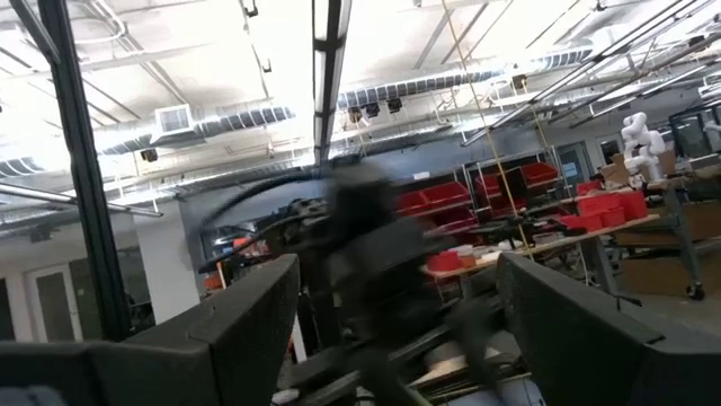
Question: At what distance from the camera does the surface at (401, 139) appear, in meters?
Answer: 4.42

Question: Tell me if the surface at (227, 143) is nearer to the camera than 3 m.
Answer: No.

Question: Let me know the depth of the surface at (585, 68). Use meters.
Answer: 4.00

Question: Compute the depth of the surface at (188, 232) in camera coordinates. Use meters.
Answer: 4.38

Question: Need depth of the surface at (134, 261) from the camera. Use meters.
Answer: 4.20

Question: quick q: the surface at (153, 226) under 3 m from the cam?
Answer: No.

Question: the camera and the surface at (441, 105) less than 7.7 m apart?
Answer: Yes.

